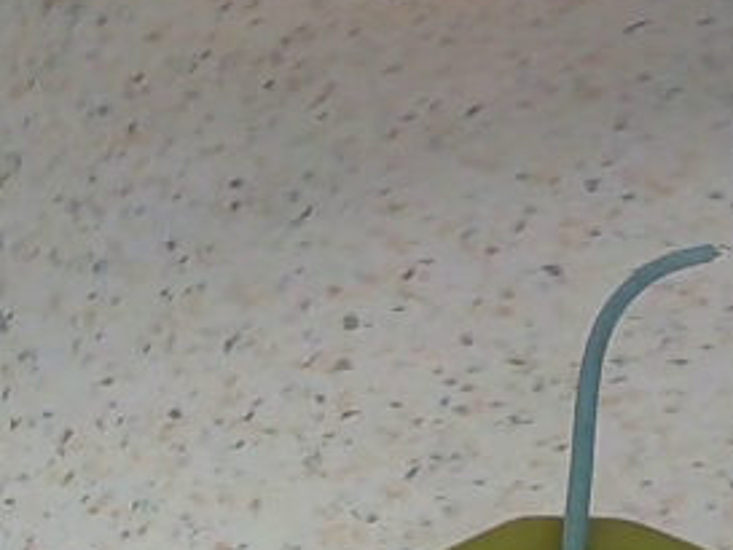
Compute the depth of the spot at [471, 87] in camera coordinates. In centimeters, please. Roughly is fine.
Somewhere near 26 cm.

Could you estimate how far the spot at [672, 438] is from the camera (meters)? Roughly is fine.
Estimated at 0.25 m.

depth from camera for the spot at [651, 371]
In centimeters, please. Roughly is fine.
Somewhere near 25 cm.

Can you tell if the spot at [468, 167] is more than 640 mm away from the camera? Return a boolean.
false

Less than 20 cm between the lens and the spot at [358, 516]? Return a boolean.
false

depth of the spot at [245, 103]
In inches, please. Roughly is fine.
Maybe 10 in.

